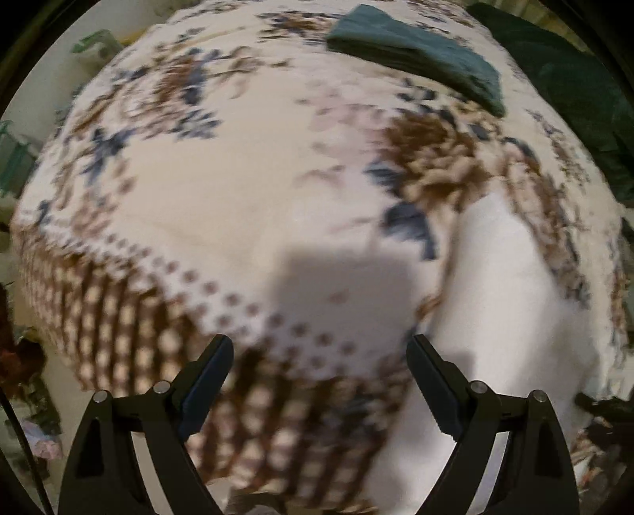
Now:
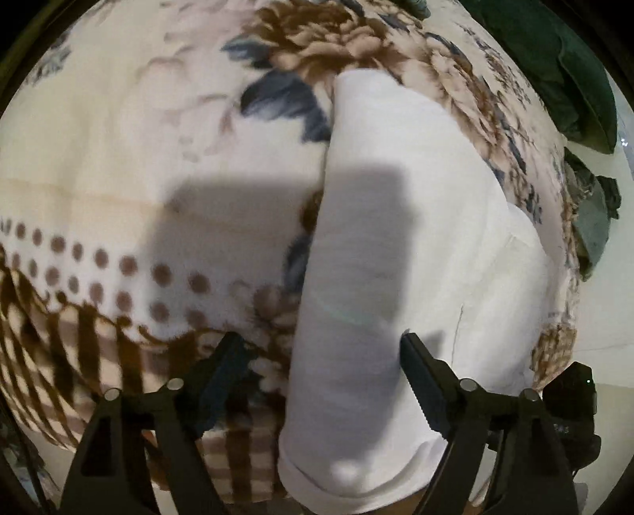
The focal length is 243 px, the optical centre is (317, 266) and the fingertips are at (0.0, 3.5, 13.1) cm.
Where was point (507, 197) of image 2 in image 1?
[558, 292]
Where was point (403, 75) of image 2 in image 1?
[489, 195]
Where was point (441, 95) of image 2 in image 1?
[514, 209]
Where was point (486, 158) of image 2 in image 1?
[545, 260]
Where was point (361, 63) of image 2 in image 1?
[461, 189]
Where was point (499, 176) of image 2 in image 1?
[554, 274]
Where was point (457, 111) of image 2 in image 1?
[526, 223]
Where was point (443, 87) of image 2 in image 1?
[515, 200]
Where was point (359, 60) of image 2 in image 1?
[459, 185]
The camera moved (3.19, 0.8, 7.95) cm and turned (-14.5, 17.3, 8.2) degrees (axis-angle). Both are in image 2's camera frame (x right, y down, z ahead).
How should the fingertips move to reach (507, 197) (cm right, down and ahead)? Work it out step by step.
In image 1: (558, 292)
Lens distortion: too large to triangulate
Estimated depth: about 20.2 cm
Right of the camera: about 21.4 cm
Down from the camera: about -7.8 cm
Offset = (right, down, depth) - fingertips = (21.4, -7.8, 20.2) - (0.0, 3.5, 13.1) = (21.4, -11.3, 7.1) cm
Between the fingers? no
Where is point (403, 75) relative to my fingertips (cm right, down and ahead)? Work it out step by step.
In image 1: (489, 195)
Lens distortion: too large to triangulate
Estimated depth: about 15.6 cm
Right of the camera: about 7.7 cm
Down from the camera: about -17.0 cm
Offset = (right, down, depth) - fingertips = (7.7, -17.0, 15.6) - (0.0, 3.5, 13.1) = (7.7, -20.5, 2.5) cm
Between the fingers? no
